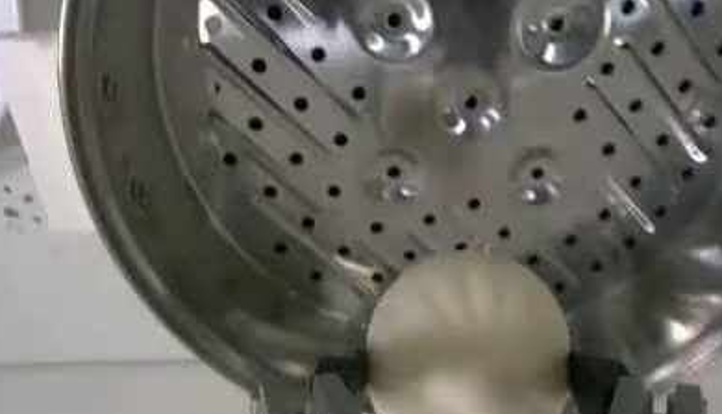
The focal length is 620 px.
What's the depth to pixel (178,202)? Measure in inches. I'd say 11.6 inches.
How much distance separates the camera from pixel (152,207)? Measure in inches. The camera is 10.7 inches from pixel (152,207).
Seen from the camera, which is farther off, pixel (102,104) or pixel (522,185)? Pixel (522,185) is the farther one.
